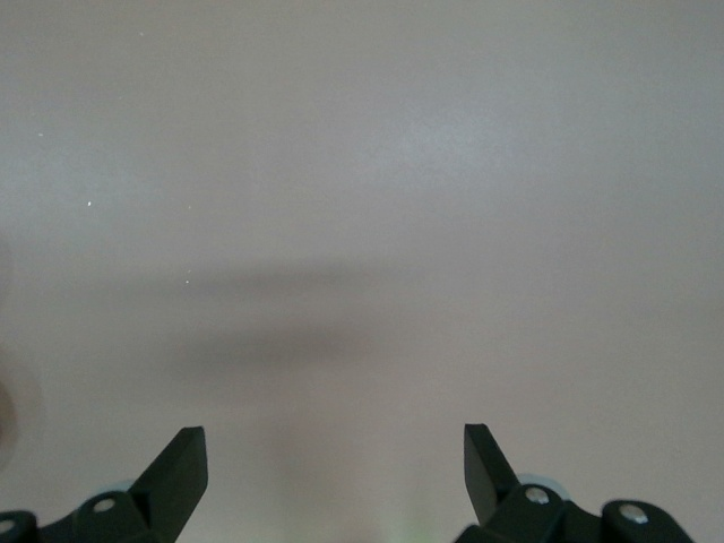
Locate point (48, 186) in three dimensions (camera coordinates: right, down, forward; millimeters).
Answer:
(-410, -113, 561)

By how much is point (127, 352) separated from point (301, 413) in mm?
253

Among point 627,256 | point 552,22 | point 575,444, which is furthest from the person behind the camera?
point 575,444

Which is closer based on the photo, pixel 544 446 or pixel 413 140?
pixel 413 140

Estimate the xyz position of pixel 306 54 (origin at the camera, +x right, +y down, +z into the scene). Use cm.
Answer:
(-7.1, -26.4, 52.7)

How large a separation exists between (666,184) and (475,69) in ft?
0.912

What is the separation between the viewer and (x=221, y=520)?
0.634 metres

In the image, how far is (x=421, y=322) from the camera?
578 millimetres

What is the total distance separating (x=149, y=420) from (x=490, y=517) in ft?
2.078

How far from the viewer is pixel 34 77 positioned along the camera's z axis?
1.770 feet

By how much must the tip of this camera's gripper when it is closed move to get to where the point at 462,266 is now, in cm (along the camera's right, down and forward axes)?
(13.6, -6.9, 40.0)

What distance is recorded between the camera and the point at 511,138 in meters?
0.536

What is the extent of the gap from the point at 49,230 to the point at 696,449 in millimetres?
921

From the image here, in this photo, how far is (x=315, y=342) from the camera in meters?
0.586

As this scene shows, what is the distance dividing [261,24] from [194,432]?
52.1cm

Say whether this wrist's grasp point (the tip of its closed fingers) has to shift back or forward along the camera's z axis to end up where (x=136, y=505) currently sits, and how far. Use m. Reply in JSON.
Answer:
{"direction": "back", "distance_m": 0.057}

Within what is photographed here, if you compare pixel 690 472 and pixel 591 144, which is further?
pixel 690 472

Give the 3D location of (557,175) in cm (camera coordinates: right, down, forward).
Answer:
(23.9, -12.1, 54.2)

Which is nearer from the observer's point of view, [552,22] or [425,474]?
[552,22]

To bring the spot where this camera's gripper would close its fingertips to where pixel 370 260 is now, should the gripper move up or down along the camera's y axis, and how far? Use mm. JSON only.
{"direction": "up", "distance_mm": 76}

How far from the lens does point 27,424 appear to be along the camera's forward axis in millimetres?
616

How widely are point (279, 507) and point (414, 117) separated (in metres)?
0.569

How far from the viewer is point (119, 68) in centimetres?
53.5

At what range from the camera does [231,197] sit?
1.831 ft

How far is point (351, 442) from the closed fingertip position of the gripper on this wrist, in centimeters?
47.9

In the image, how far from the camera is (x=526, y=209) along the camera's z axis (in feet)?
1.803

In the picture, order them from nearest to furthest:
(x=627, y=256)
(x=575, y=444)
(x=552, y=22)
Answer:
1. (x=552, y=22)
2. (x=627, y=256)
3. (x=575, y=444)
